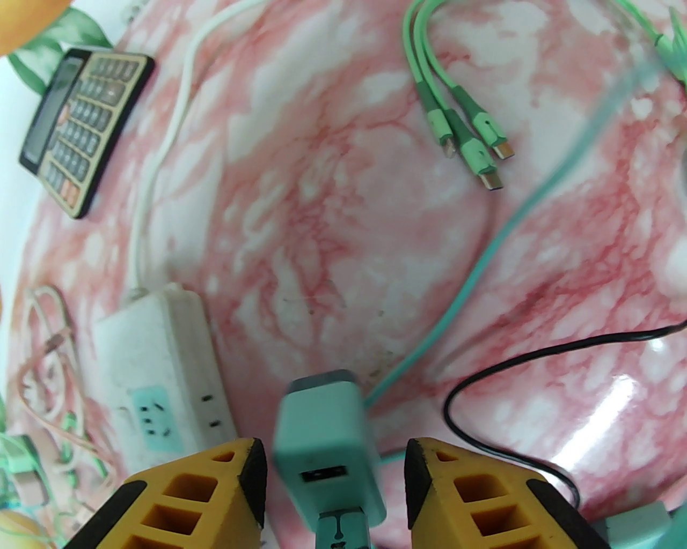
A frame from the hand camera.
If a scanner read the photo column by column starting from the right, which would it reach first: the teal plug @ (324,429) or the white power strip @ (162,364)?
the teal plug
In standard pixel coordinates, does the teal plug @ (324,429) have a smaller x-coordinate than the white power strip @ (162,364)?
no
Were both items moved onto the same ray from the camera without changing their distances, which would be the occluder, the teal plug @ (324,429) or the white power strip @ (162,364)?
the teal plug
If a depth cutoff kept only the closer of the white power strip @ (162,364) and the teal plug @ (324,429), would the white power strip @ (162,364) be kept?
no
